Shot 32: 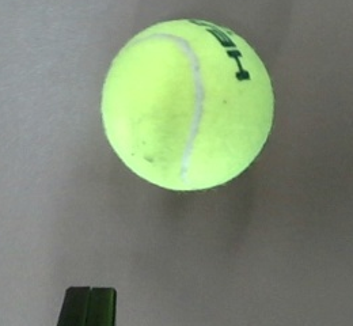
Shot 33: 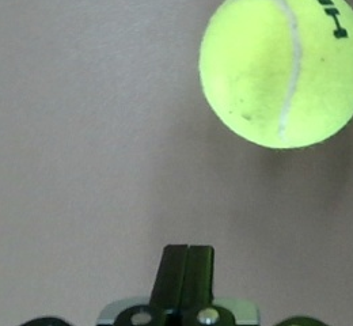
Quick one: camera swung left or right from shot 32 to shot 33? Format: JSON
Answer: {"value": "left"}
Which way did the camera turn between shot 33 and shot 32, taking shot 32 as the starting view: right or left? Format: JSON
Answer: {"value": "left"}
